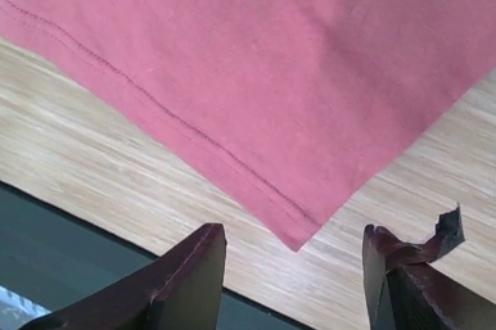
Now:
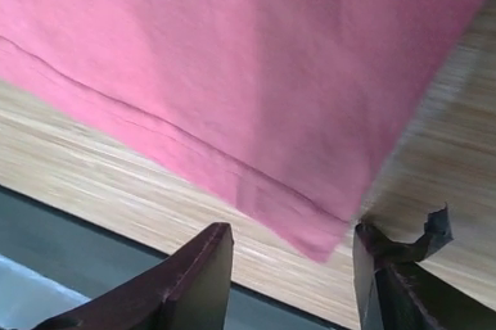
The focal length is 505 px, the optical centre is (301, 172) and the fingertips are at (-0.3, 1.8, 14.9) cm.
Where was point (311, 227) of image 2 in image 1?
[298, 228]
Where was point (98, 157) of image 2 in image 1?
[135, 164]
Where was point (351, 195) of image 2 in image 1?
[334, 205]
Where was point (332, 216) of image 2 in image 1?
[314, 218]
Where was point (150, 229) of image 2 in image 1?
[145, 226]
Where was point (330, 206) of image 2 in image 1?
[316, 211]
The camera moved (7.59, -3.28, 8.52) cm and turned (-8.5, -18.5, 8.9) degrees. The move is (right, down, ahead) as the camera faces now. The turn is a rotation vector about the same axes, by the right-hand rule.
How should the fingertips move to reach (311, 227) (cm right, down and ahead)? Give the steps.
Same point in image 1: (298, 228)
Lens distortion: small
Corrected for the turn = (298, 228) rotated by (8.5, 18.5, -8.9) degrees = (469, 140)
Parallax in x = 469 - 311 = 158 px
Pixels from centre = 469 - 301 = 168 px
Depth = (focal length * move right - pixels from centre * move ahead) / parallax = (505 * 7.59 - 168 * 8.52) / 158 = (3832.95 - 1431.36) / 158 = 2401.59 / 158 = 15.2 cm
Right of the camera = (x - centre x) * depth / focal length = (311 - 301) * 15.2 / 505 = 0.3 cm
Down from the camera = (y - centre y) * depth / focal length = (227 - 172) * 15.2 / 505 = 1.7 cm
Offset = (right, down, depth) - fingertips = (0.3, 1.7, 15.2) - (-0.3, 1.8, 14.9) = (0.6, -0.1, 0.3) cm
Between the fingers? yes
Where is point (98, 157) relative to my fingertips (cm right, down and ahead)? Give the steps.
Same point in image 1: (135, 164)
Lens distortion: small
Corrected for the turn = (135, 164) rotated by (8.5, 18.5, -8.9) degrees = (298, 103)
Parallax in x = 298 - 98 = 200 px
Pixels from centre = 298 - 301 = -3 px
Depth = (focal length * move right - pixels from centre * move ahead) / parallax = (505 * 7.59 - (-3) * 8.52) / 200 = (3832.95 - (-25.56)) / 200 = 3858.51 / 200 = 19.3 cm
Right of the camera = (x - centre x) * depth / focal length = (98 - 301) * 19.3 / 505 = -7.8 cm
Down from the camera = (y - centre y) * depth / focal length = (157 - 172) * 19.3 / 505 = -0.6 cm
Offset = (right, down, depth) - fingertips = (-7.8, -0.6, 19.3) - (-0.3, 1.8, 14.9) = (-7.5, -2.4, 4.4) cm
Between the fingers? no
